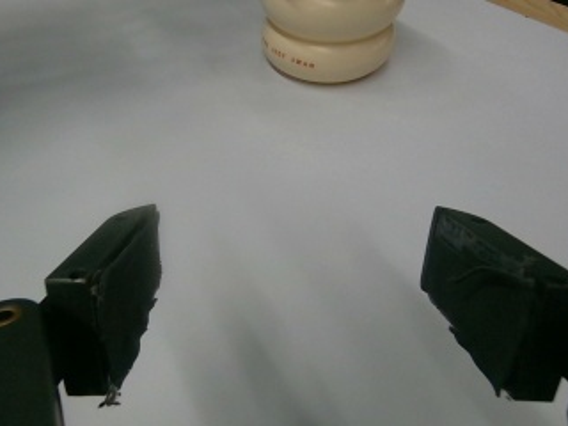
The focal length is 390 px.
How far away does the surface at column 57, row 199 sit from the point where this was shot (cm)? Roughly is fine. 22 centimeters
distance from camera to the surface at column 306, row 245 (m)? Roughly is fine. 0.21 meters
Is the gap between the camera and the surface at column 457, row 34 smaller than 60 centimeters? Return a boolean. True
